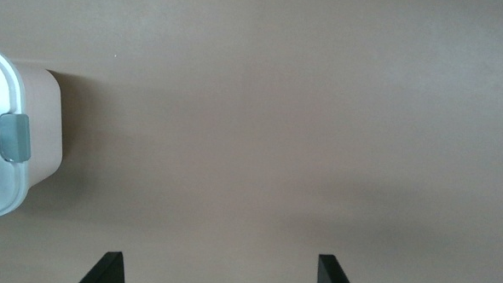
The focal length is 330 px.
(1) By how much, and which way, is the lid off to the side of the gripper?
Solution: left: 305 millimetres
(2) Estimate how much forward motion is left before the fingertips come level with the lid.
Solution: around 270 millimetres
